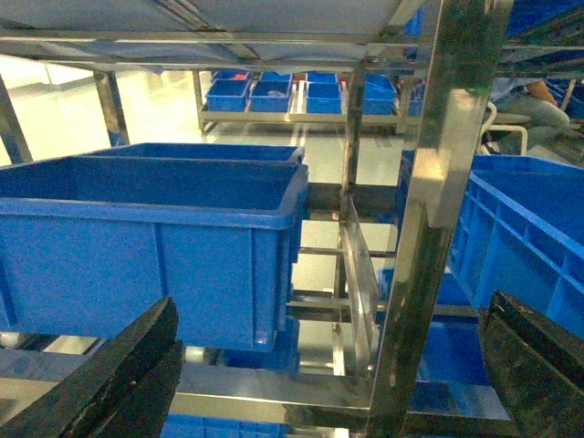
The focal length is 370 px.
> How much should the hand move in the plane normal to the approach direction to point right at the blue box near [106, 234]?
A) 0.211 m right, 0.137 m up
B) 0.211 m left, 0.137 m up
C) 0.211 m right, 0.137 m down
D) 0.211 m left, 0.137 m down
D)
